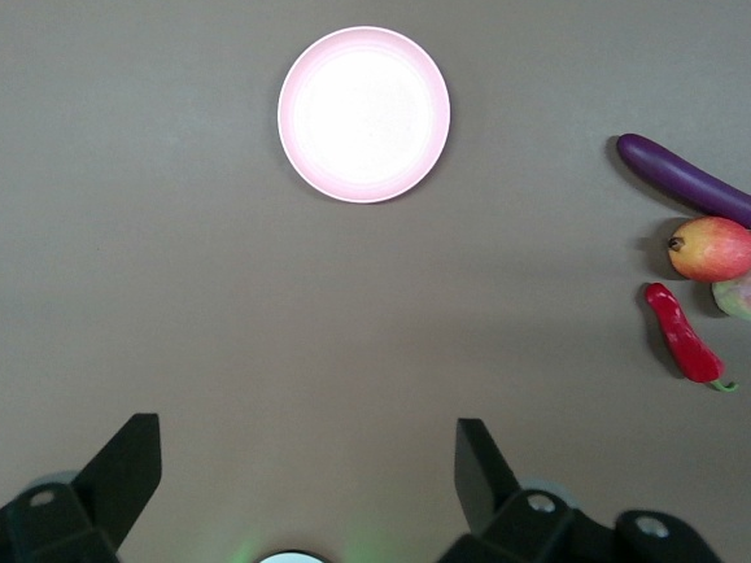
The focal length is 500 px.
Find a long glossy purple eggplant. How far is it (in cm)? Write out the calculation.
Position in the image: (649, 160)
Edges: (677, 195), (693, 166)
Apparent span = sqrt((693 - 677)^2 + (195 - 166)^2) = 33 px
Real span: about 3.5 cm
Distance = focal length * real span / apparent span = 500 * 3.5 / 33 = 53.0 cm
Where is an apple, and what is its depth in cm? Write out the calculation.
Position in the image: (708, 251)
Edges: (709, 217), (709, 282)
Apparent span = 282 - 217 = 65 px
Real span: about 7.3 cm
Distance = focal length * real span / apparent span = 500 * 7.3 / 65 = 56.2 cm
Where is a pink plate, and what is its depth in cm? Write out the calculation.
Position in the image: (363, 103)
Edges: (302, 176), (425, 53)
Apparent span = sqrt((425 - 302)^2 + (176 - 53)^2) = 174 px
Real span: about 19.7 cm
Distance = focal length * real span / apparent span = 500 * 19.7 / 174 = 56.6 cm
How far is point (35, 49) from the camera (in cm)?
61.0
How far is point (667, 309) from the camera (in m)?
0.590
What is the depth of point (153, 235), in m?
0.637
